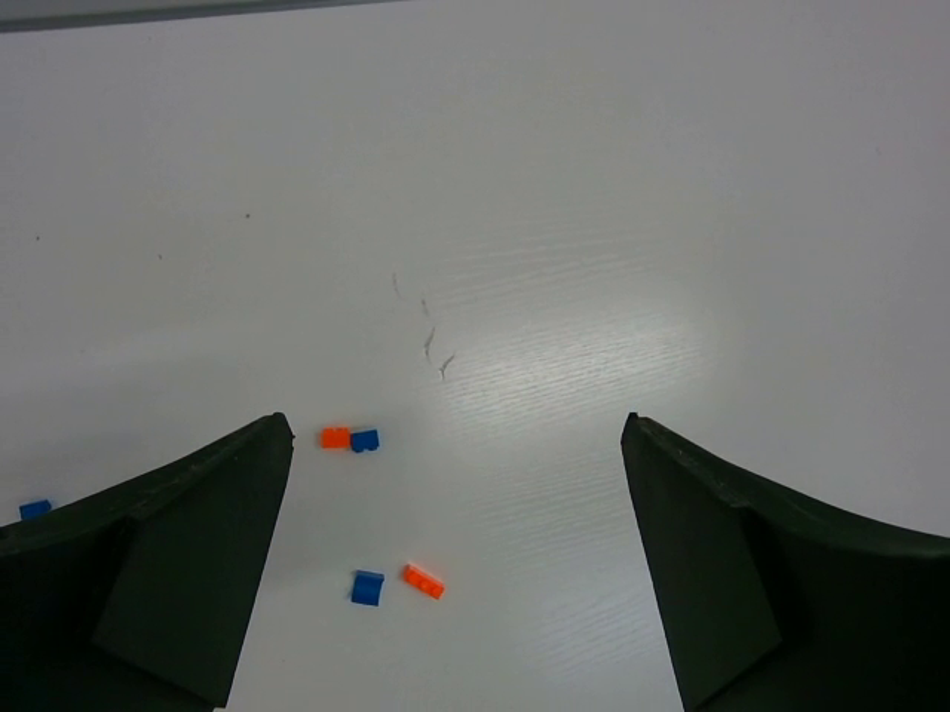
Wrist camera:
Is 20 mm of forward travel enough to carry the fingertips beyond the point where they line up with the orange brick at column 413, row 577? no
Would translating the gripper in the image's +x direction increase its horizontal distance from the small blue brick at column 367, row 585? yes
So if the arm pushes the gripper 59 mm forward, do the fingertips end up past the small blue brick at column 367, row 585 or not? yes
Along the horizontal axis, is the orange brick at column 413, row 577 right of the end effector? no
